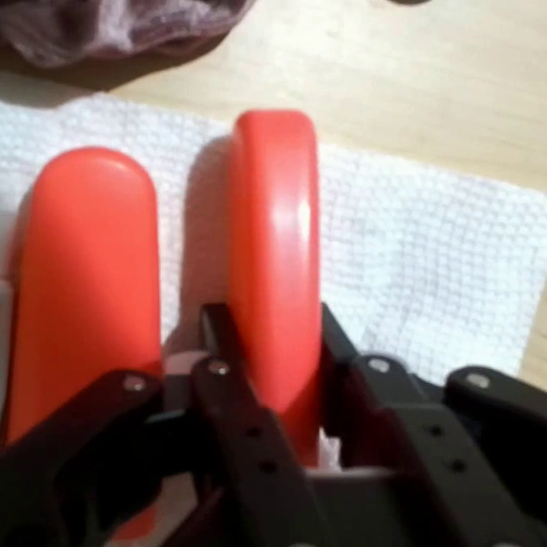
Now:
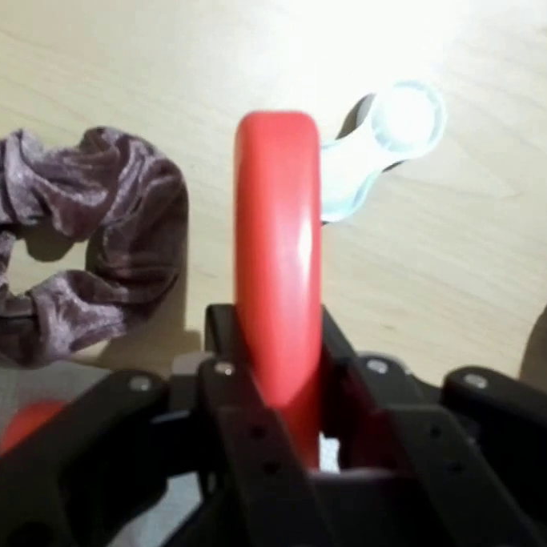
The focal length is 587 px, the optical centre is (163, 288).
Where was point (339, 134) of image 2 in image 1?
out of view
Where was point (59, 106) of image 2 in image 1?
out of view
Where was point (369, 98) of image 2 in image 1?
out of view
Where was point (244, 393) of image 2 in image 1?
on the gripper
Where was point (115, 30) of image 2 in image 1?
out of view
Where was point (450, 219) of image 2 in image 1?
out of view
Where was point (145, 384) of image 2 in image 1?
on the gripper
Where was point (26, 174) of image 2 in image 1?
out of view
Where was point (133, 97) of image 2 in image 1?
out of view
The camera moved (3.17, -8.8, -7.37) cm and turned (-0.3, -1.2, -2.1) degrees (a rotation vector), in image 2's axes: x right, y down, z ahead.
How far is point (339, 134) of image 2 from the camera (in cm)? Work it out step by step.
Same point in image 1: out of view, so can't triangulate
Estimated depth ≈ 23.7 cm
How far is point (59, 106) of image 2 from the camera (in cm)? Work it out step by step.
Same point in image 1: out of view, so can't triangulate
Estimated depth ≈ 23.0 cm
